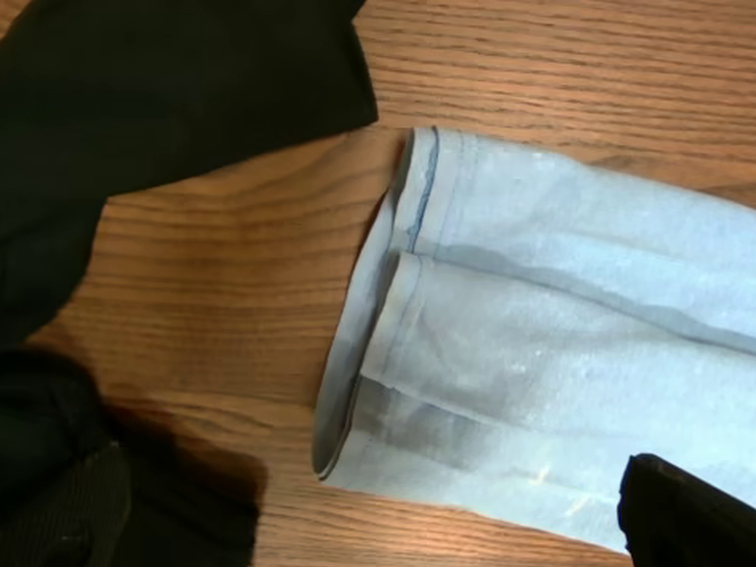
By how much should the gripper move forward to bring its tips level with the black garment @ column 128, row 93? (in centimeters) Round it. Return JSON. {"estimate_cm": 12}
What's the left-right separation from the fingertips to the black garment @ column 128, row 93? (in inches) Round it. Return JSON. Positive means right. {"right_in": -3}
